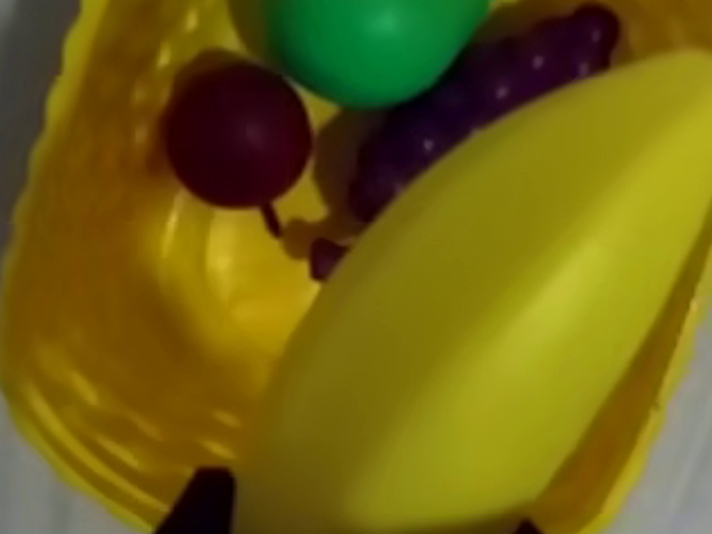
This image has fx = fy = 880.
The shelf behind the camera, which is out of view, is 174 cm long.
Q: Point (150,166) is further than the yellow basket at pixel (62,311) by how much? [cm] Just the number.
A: 4.6
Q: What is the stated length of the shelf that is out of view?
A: The shelf is stated to be 174 cm long.
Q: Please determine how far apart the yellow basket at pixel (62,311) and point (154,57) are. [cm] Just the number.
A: 9.1
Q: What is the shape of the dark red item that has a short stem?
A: Round, like a ball
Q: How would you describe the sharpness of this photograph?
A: The photograph is somewhat blurry, with soft edges and little fine detail.
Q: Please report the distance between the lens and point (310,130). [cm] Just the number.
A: 30.0
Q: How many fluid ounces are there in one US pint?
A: There are 16 US fluid ounces in one US pint.
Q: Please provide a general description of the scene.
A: A yellow container with textured sides holds several smooth, toy-like fruits. A large yellow item lies in the foreground, with a dark red round item, a green rounded item and a purple grape-like cluster beyond it. Dark tips, likely those of a gripper, are visible at the bottom edge.
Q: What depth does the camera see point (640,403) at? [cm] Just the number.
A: 23.2
